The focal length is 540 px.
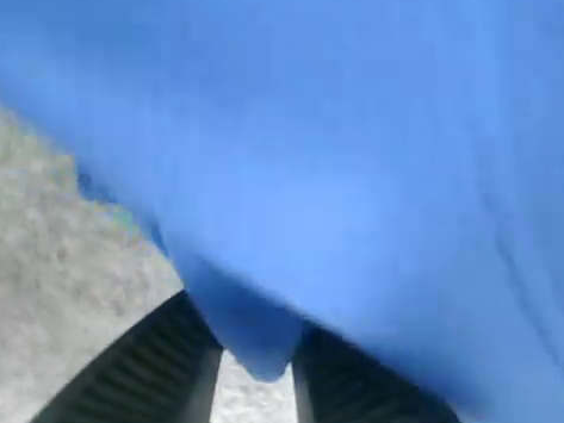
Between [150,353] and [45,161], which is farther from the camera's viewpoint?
[45,161]

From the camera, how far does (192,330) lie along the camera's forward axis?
0.109 metres

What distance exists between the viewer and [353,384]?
98mm

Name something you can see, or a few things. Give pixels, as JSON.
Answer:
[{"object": "blue shirt", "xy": [380, 87]}]

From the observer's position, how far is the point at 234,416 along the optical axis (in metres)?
0.173

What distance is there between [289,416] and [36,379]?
0.079 metres

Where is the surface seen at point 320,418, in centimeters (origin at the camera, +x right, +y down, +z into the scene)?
(0.6, 3.4, 9.0)

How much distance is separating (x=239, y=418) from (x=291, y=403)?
1.9 centimetres

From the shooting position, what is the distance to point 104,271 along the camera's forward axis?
14.0 centimetres

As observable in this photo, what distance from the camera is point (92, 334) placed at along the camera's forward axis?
0.155 metres

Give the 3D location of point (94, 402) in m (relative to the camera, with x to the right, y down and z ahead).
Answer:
(-0.029, 0.030, 0.086)

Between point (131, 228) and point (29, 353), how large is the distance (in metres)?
0.063

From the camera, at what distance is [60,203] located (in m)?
0.128

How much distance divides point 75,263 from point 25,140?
0.036 m

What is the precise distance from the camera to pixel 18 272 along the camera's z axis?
14.3cm

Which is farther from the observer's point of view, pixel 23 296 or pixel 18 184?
pixel 23 296

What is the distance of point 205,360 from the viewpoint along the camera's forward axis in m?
0.104

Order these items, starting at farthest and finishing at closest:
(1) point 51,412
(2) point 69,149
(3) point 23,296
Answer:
(3) point 23,296
(2) point 69,149
(1) point 51,412
